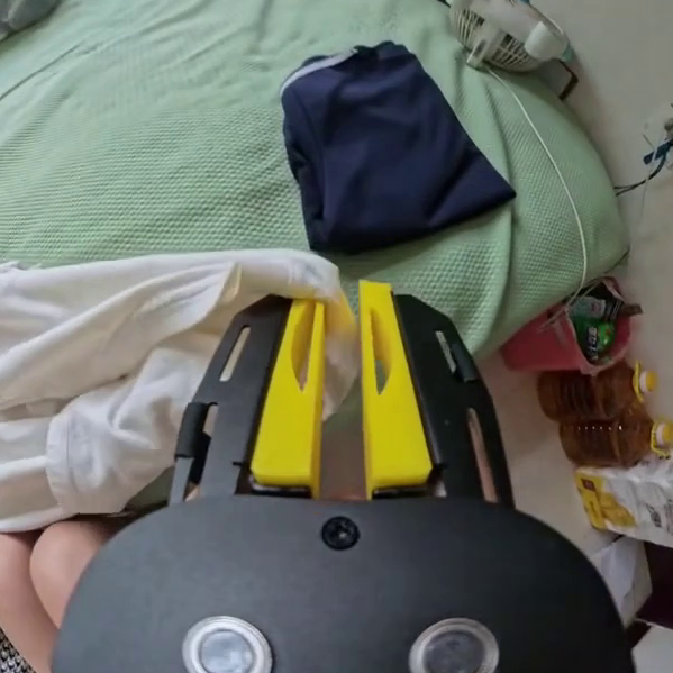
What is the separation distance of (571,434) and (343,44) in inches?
42.83

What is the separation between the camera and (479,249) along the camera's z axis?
1.012 feet

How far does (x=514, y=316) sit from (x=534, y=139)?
275 millimetres

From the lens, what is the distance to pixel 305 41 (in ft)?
1.13

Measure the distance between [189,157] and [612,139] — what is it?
75.4cm

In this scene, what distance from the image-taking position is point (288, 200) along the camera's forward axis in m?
0.29

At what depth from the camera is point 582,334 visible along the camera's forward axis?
538mm

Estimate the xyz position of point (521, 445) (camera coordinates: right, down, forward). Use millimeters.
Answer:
(518, 324, 778)

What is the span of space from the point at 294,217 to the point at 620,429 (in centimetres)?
89.1

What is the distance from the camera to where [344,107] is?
11.01 inches

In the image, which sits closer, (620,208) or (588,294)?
(620,208)

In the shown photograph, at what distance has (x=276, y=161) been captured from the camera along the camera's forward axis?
0.29 m

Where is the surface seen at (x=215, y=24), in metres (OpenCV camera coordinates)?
(-0.211, -0.496, 0.327)

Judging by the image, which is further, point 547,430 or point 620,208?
point 547,430

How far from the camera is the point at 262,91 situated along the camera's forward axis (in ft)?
1.00

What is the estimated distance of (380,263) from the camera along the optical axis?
0.29 m

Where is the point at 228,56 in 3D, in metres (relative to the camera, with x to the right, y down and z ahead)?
(-0.158, -0.377, 0.309)

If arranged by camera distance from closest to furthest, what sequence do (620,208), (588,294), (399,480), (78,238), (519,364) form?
(399,480) → (78,238) → (620,208) → (588,294) → (519,364)

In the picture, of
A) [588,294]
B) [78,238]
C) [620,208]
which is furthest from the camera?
[588,294]

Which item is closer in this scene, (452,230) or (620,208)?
(452,230)

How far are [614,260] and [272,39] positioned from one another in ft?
2.15

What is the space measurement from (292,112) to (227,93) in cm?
10.7

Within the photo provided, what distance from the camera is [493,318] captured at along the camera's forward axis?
12.22 inches
